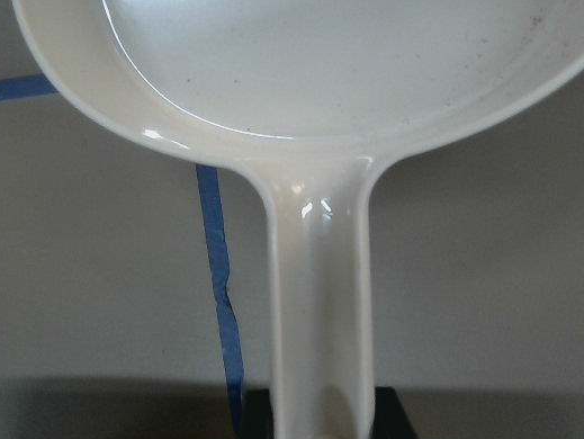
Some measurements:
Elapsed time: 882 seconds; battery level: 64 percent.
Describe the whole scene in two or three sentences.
A glossy, off-white object with a wide rounded body and a straight handle fills much of the view, with the handle pointing toward the bottom of the photo. Behind it is a plain grey surface marked with blue tape. Dark shapes show on both sides of the handle at the bottom edge, where the surface is in shadow.
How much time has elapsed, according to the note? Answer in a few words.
882 seconds
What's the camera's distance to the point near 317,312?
6.3 in.
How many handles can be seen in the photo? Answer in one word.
One
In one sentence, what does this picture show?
It shows a shiny off-white pan-like object with a handle, seen up close over a grey surface with blue tape on it.
